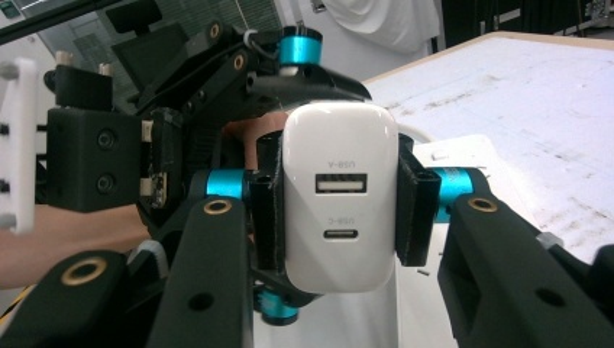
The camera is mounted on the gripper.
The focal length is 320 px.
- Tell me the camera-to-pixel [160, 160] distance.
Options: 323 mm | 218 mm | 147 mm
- 147 mm
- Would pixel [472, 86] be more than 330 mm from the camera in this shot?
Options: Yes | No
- Yes
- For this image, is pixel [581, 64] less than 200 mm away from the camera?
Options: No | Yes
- No
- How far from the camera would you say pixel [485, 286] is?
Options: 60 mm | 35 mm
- 60 mm
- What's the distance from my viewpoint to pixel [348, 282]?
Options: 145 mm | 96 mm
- 96 mm
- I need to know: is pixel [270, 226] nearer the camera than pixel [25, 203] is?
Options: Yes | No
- Yes
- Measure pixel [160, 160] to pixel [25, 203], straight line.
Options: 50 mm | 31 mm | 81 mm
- 50 mm
